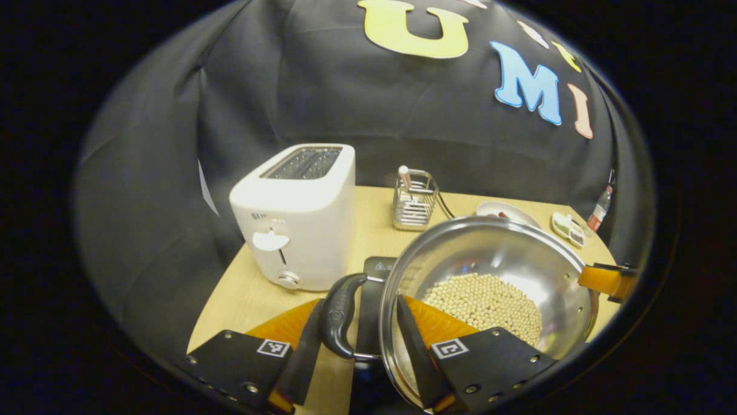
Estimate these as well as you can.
Question: Estimate the camera's range to the flat black induction cooktop at (x=376, y=271).
Answer: I'd estimate 24 cm.

Question: As seen in the photo, which lies farther from the camera: the white two-slot toaster at (x=297, y=219) or the round stainless-steel pot at (x=491, y=271)?
Answer: It would be the round stainless-steel pot.

Question: Work out whether the point at (x=529, y=176) or the point at (x=386, y=235) is the more distant one.
Answer: The point at (x=529, y=176), I'd say.

Question: How far away from the viewer does the point at (x=246, y=138) sit?
Answer: The depth is 46 cm.

Question: How far back from the lens is the point at (x=378, y=95)?
Answer: Its depth is about 42 cm.

Question: How much distance separates the camera from the point at (x=453, y=136)?
Answer: 49 cm, roughly.

